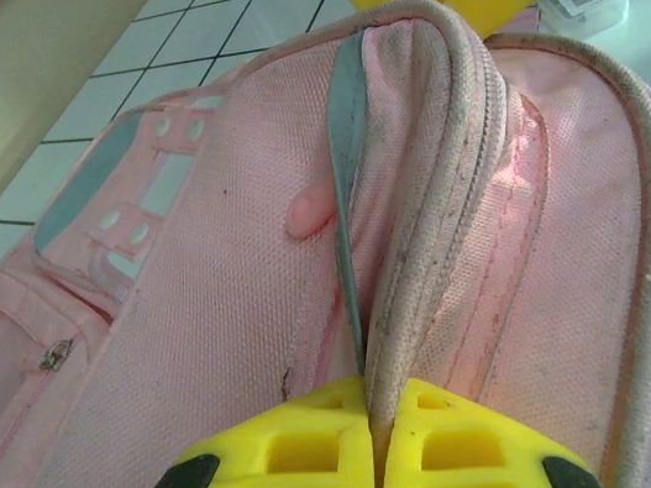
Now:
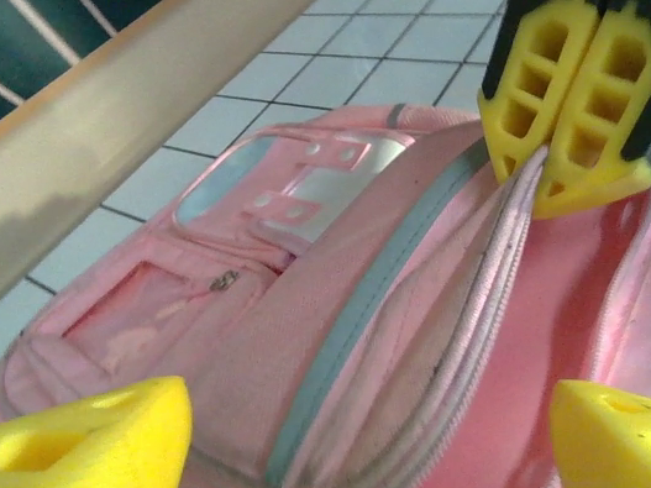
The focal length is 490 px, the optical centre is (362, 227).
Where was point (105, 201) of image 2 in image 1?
out of view
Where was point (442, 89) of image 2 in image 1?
[318, 7]
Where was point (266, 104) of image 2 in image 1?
[142, 71]
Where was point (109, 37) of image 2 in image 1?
out of view
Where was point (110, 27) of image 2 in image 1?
out of view
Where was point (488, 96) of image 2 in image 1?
moved
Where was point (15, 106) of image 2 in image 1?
out of view
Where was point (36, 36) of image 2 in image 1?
out of view
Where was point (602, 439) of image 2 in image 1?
on the gripper
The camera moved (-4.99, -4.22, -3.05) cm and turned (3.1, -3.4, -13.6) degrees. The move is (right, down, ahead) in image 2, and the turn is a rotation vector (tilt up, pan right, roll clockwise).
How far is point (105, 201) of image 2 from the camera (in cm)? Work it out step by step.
Match in image 1: out of view, so can't triangulate
Depth ~ 52.9 cm
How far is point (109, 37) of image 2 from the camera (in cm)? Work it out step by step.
Match in image 1: out of view, so can't triangulate
Depth ~ 53.8 cm
